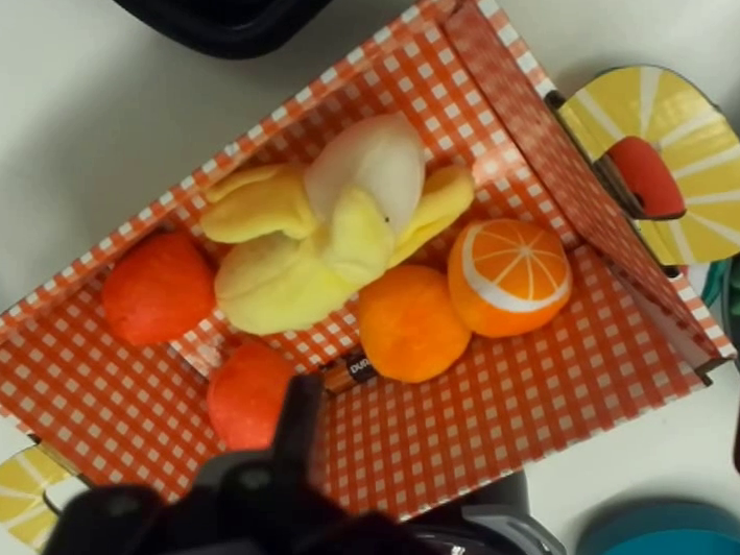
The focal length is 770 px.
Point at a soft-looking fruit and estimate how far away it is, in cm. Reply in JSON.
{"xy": [507, 255], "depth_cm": 33.6}
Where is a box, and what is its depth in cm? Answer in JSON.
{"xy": [420, 442], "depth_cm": 36.4}
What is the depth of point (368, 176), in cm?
30.4
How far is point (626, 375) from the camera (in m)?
0.316
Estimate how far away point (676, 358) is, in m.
0.306
